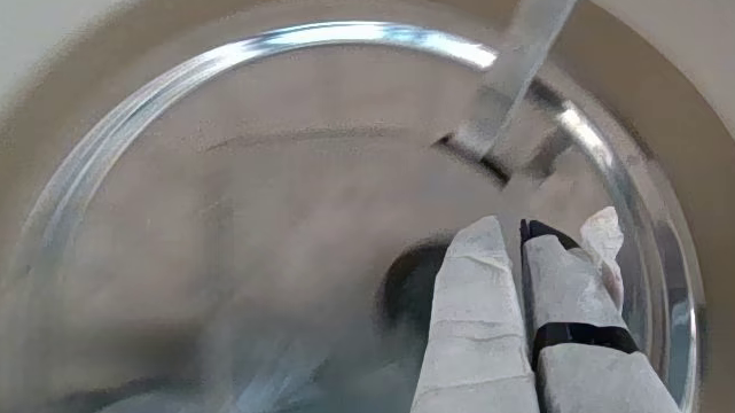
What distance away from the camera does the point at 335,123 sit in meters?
0.29

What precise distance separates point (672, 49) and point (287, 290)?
18.1 centimetres

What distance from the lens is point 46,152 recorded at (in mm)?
289

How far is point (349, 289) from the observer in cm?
26.8

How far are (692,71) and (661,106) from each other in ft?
0.07

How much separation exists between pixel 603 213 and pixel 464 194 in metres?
0.05

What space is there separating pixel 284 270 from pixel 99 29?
4.79 inches

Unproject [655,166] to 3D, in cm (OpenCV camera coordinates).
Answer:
(11.0, -1.5, 27.4)

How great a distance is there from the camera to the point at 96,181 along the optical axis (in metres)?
0.29

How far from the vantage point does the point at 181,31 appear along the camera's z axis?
303 millimetres

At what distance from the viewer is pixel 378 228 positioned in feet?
0.90

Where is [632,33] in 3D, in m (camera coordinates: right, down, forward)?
(0.107, -0.070, 0.294)

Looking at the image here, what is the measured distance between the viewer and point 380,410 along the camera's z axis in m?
0.25

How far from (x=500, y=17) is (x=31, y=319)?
0.674 feet

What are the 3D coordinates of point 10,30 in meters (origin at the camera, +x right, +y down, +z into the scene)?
(-0.136, -0.067, 0.312)

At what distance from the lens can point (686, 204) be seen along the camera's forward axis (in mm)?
269

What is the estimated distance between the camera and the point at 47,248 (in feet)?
0.92

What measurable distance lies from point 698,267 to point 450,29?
0.435ft
